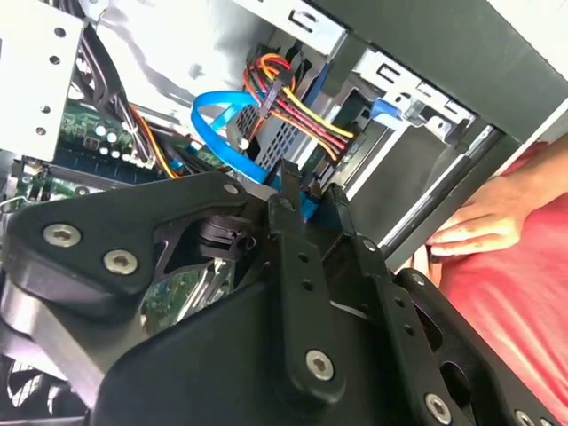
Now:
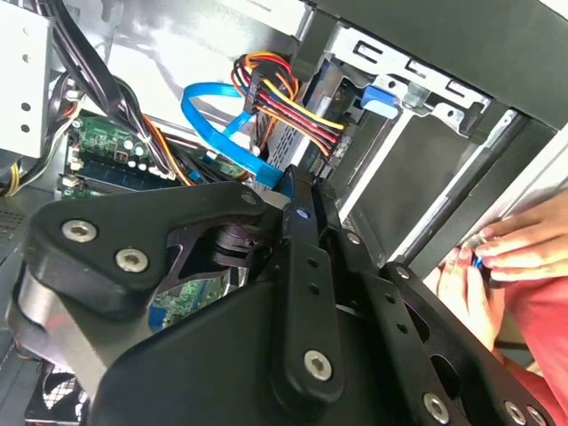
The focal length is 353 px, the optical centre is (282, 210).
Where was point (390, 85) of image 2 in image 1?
[397, 100]
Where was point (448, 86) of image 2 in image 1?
[446, 105]
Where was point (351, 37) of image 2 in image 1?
[376, 60]
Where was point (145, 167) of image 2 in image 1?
[118, 154]
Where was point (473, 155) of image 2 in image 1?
[454, 162]
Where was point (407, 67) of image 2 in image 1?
[418, 87]
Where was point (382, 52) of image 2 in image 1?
[399, 74]
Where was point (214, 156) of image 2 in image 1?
[199, 147]
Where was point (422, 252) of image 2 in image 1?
[405, 242]
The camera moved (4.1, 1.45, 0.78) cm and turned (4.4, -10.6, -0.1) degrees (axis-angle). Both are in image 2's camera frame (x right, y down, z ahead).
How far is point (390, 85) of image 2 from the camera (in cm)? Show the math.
In image 1: (397, 100)
Lens distortion: small
With the camera's turn undone = (397, 100) rotated by (-4.4, 10.6, 0.1) degrees = (471, 122)
Shift in x = 471 - 390 = 81 px
Pixels from centre = 471 - 282 = 189 px
Depth = (focal length * move right - pixels from centre * move ahead) / shift = (353 * 4.1 - 189 * 0.78) / 81 = (1447.3 - 147.42) / 81 = 1299.88 / 81 = 16.0 cm
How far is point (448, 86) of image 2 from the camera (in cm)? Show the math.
In image 1: (446, 105)
Lens distortion: small
With the camera's turn undone = (446, 105) rotated by (-4.4, 10.6, 0.1) degrees = (529, 124)
Shift in x = 529 - 448 = 81 px
Pixels from centre = 529 - 282 = 247 px
Depth = (focal length * move right - pixels from centre * move ahead) / shift = (353 * 4.1 - 247 * 0.78) / 81 = (1447.3 - 192.66) / 81 = 1254.64 / 81 = 15.5 cm
